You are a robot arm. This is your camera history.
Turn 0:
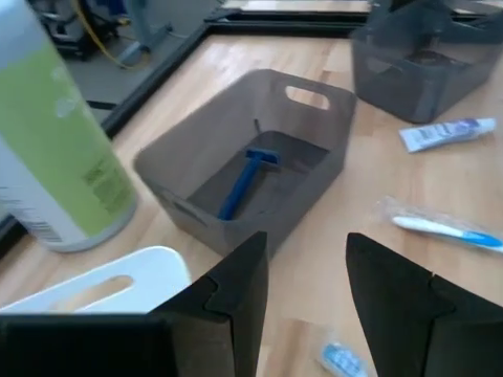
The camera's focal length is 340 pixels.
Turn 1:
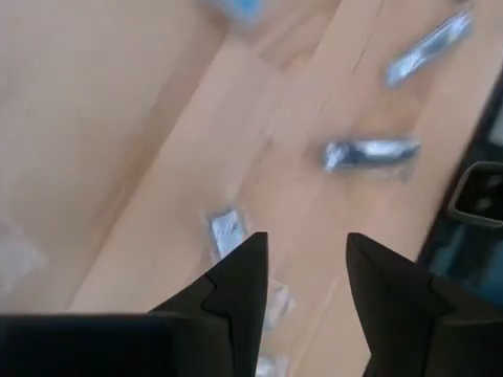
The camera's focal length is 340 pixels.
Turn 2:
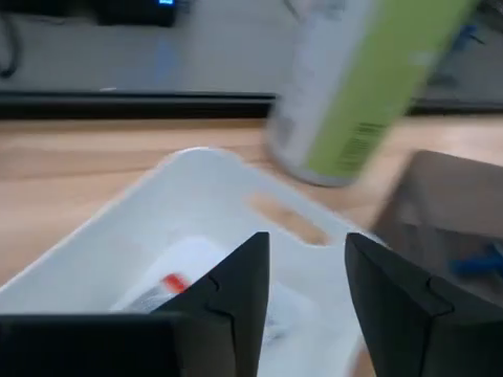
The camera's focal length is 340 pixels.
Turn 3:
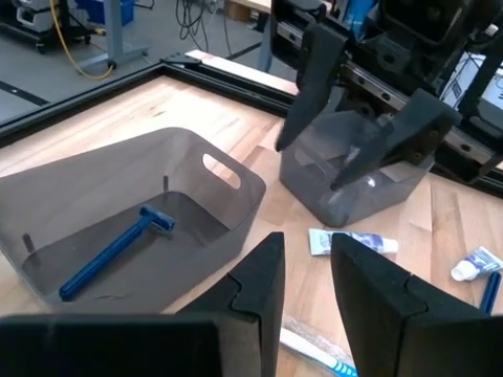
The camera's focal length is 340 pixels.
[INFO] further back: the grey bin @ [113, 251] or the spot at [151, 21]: spot at [151, 21]
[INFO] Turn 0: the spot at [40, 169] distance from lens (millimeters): 281
